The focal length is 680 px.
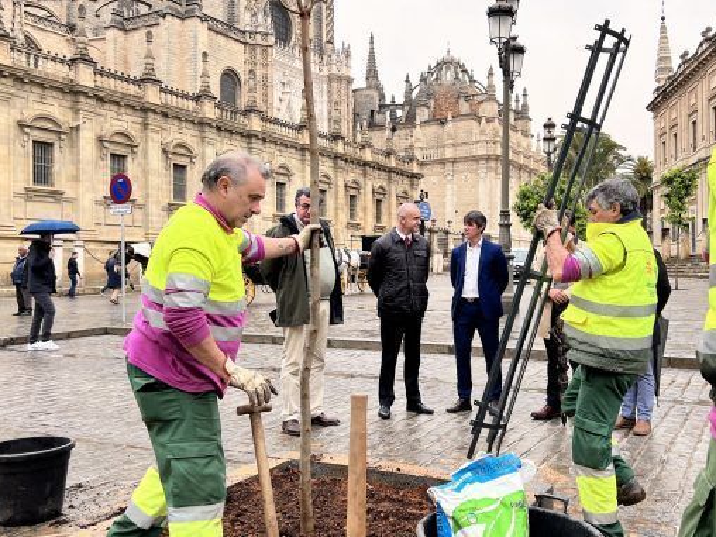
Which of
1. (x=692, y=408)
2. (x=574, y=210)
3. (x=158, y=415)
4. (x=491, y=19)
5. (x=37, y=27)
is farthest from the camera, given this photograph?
(x=37, y=27)

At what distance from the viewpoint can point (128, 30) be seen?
148ft

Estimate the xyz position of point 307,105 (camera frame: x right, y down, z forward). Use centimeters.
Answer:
(-24, -80, 334)

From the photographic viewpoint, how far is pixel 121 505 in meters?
4.28

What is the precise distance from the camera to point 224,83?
49.1 metres

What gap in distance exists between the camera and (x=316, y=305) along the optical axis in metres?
3.11

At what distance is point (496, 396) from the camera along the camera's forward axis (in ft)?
22.4

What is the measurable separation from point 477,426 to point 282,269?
2951 millimetres

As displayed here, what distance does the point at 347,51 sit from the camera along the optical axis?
209ft

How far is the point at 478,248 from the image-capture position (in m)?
7.22

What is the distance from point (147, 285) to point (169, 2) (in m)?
46.8

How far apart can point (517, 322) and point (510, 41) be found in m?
5.83

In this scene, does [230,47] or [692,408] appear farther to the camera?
[230,47]

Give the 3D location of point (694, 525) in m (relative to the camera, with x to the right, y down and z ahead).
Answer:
(1.04, 0.79, 2.04)

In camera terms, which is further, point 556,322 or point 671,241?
point 671,241

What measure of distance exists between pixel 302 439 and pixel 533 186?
6539 cm

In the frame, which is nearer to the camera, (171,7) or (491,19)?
(491,19)

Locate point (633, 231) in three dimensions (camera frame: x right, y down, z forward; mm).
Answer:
(1599, -213, 3848)

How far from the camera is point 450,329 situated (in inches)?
571

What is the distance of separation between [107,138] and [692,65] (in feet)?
115

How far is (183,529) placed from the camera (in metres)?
2.71

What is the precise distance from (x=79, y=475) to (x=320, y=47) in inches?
2370

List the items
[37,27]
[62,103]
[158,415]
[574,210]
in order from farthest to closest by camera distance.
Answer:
[37,27]
[62,103]
[574,210]
[158,415]
